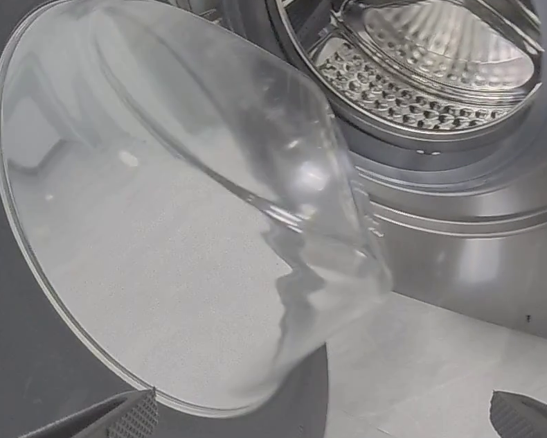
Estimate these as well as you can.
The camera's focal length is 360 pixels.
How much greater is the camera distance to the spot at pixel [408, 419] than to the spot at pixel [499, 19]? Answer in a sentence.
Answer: From the viewpoint, the spot at pixel [408, 419] is farther than the spot at pixel [499, 19] by approximately 7.5 cm.
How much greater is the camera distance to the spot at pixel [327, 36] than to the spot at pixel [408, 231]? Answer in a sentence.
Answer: From the viewpoint, the spot at pixel [327, 36] is farther than the spot at pixel [408, 231] by approximately 14.0 cm.
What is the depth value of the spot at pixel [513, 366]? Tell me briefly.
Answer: The spot at pixel [513, 366] sits 44.4 cm from the camera.
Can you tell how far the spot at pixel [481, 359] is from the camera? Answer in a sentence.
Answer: Measured from the camera, the spot at pixel [481, 359] is 47.8 cm away.
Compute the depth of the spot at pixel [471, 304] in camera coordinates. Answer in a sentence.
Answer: In camera coordinates, the spot at pixel [471, 304] has a depth of 48.3 cm.
